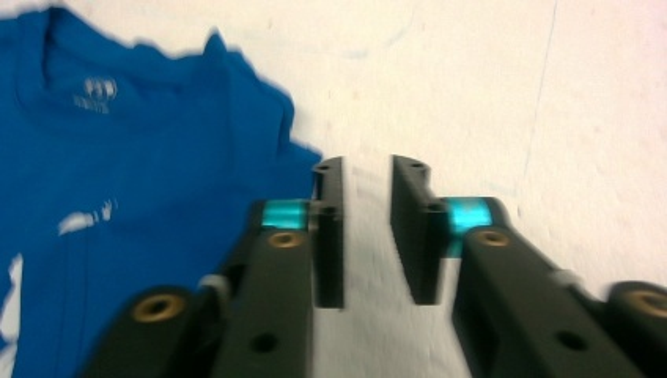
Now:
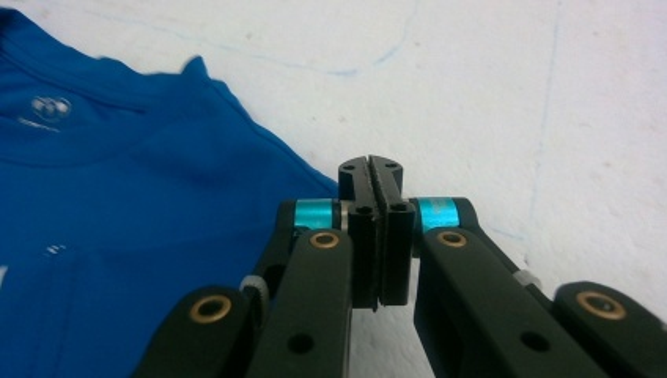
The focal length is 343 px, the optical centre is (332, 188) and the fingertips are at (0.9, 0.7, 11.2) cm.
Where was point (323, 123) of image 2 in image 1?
[338, 99]
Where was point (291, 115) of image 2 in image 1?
[310, 92]
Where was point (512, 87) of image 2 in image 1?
[511, 63]
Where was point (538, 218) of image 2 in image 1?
[531, 175]
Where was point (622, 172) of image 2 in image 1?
[610, 136]
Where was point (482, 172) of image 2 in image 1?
[481, 138]
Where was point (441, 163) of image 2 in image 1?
[444, 131]
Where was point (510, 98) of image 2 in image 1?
[509, 73]
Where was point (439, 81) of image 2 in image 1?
[443, 59]
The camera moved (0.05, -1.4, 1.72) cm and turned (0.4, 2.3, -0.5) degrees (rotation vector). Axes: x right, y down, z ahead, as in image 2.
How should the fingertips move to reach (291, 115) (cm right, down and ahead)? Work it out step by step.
In image 1: (310, 92)
Lens distortion: small
Without the rotation = (310, 92) rotated by (-0.4, -2.3, 0.5) degrees = (297, 94)
Disparity in y = 94 - 115 = -21 px
Pixels from centre = 94 - 188 = -94 px
Depth = (focal length × move down - pixels from centre × move ahead) / disparity = (343 × (-1.4) - (-94) × 1.72) / (-21) = (-480.2 - (-161.68)) / (-21) = -318.52 / (-21) = 15.2 cm
Right of the camera = (x - centre x) × depth / focal length = (291 - 332) × 15.2 / 343 = -1.8 cm
Down from the camera = (y - centre y) × depth / focal length = (115 - 188) × 15.2 / 343 = -3.2 cm
From the fingertips = (right, down, depth) - fingertips = (-1.8, -3.2, 15.2) - (0.9, 0.7, 11.2) = (-2.7, -3.9, 4.0) cm
Would the fingertips close on that exact spot? no
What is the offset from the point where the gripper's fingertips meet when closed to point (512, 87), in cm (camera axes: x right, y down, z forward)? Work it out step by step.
In image 1: (511, 63)
Lens distortion: small, but the parallax is too slight for a reliable depth
Depth ≈ 15.4 cm
Right of the camera = (x - centre x) × depth / focal length = (512 - 332) × 15.4 / 343 = 8.1 cm
Down from the camera = (y - centre y) × depth / focal length = (87 - 188) × 15.4 / 343 = -4.5 cm
From the fingertips = (right, down, depth) - fingertips = (8.1, -4.5, 15.4) - (0.9, 0.7, 11.2) = (7.2, -5.2, 4.2) cm
Would the fingertips close on that exact spot? no
